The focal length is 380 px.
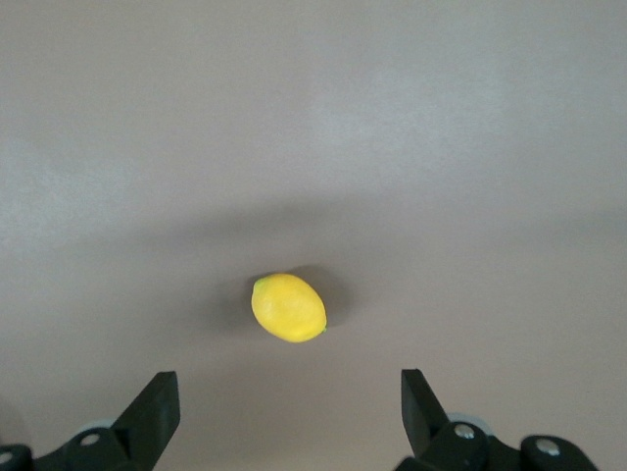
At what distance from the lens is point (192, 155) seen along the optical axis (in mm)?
385

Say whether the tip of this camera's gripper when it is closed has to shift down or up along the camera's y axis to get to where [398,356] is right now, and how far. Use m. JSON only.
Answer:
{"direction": "down", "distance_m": 0.080}

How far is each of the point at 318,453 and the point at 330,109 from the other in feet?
1.33

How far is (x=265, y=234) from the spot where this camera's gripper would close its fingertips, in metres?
0.25

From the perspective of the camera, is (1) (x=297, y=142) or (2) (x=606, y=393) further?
(2) (x=606, y=393)

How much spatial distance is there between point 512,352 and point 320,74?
0.38 metres

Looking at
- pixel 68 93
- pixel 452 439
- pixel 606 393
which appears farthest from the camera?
pixel 606 393

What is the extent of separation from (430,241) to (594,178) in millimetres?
186

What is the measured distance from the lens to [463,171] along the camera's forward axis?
0.40 meters

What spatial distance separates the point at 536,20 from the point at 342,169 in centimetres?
23.6

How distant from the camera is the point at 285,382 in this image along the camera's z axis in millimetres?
450

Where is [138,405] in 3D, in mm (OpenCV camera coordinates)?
(-57, 54, 121)

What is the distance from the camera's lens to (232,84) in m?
0.36

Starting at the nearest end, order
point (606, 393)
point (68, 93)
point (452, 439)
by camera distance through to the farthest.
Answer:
point (452, 439) → point (68, 93) → point (606, 393)

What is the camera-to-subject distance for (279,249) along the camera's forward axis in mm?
411

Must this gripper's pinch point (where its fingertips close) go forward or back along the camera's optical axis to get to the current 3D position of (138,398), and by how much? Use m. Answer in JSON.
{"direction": "back", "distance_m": 0.038}

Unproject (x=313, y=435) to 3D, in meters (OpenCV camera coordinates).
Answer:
(-0.004, 0.242, 0.461)

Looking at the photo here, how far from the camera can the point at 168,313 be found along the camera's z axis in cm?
42.9

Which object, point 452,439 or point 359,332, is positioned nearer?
point 452,439

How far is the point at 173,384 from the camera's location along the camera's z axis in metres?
0.14

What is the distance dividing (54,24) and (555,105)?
0.51 metres

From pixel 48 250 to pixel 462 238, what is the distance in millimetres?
456

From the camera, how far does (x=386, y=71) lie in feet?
1.20

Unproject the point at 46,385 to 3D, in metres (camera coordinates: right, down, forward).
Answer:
(-0.318, 0.175, 0.443)

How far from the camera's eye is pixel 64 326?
1.410 ft

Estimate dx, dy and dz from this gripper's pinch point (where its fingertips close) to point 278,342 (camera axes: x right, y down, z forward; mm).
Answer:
(-32, 62, 274)

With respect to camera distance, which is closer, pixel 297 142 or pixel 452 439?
pixel 452 439
